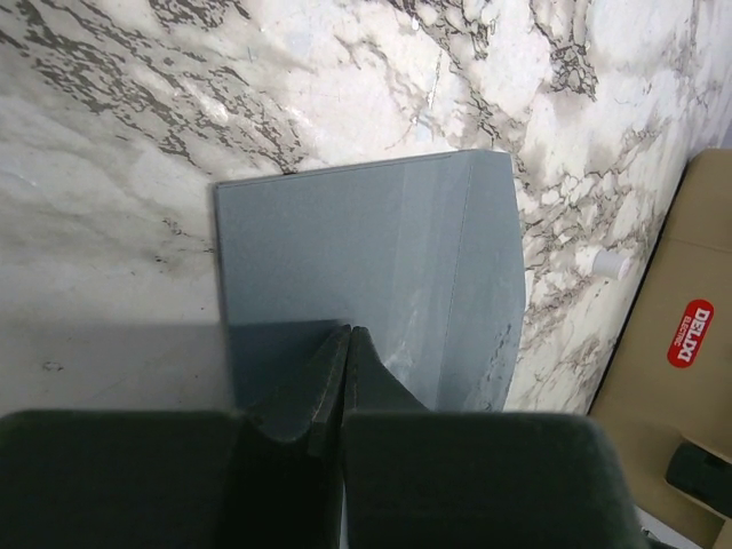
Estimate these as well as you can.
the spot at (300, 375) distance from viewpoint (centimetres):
10.0
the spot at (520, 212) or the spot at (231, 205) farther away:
spot at (520, 212)
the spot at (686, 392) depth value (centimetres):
48.8
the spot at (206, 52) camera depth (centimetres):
9.2
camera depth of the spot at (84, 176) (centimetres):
8.3
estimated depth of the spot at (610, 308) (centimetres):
46.0
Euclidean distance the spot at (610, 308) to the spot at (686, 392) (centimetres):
14.1
